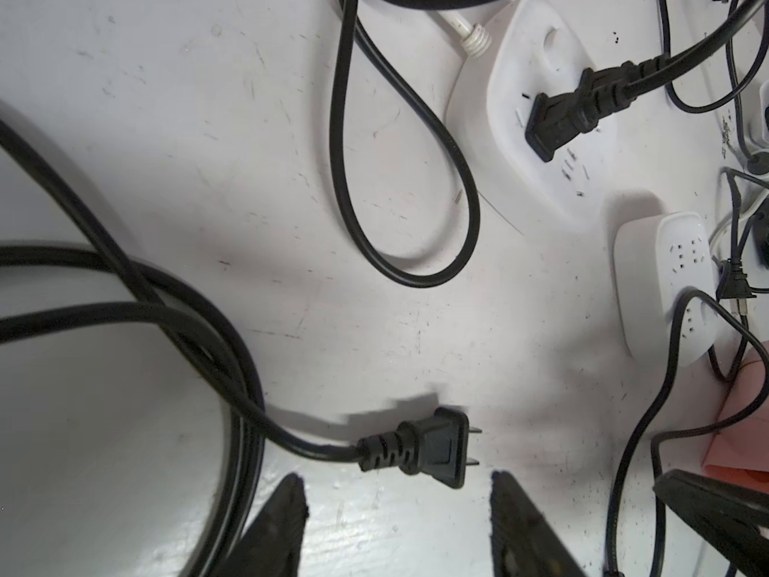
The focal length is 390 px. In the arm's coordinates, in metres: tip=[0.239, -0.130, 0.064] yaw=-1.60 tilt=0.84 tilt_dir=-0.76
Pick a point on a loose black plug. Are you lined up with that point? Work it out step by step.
Loose black plug: pixel (434, 450)
Going straight down, the gripper lands at: (317, 443)
Error right in the image ~ 0.047 m
Error up in the image ~ -0.009 m
Image right, in the arm's axes = (cos(yaw), sin(yaw)) = (cos(-1.60), sin(-1.60)) = (-0.029, -1.000)
Image up, in the arm's axes = (-sin(yaw), cos(yaw)) = (1.000, -0.029)
Move = error right * image right + error up * image up = 0.047 * (-0.029, -1.000) + (-0.009) * (1.000, -0.029) = (-0.010, -0.047) m
Goal = tip + move = (0.239, -0.130) + (-0.010, -0.047) = (0.229, -0.177) m
Distance to move = sqrt((-0.010)**2 + (-0.047)**2) = 0.048 m
Lined up (within 0.02 m)? 0.048 >= 0.02, so no
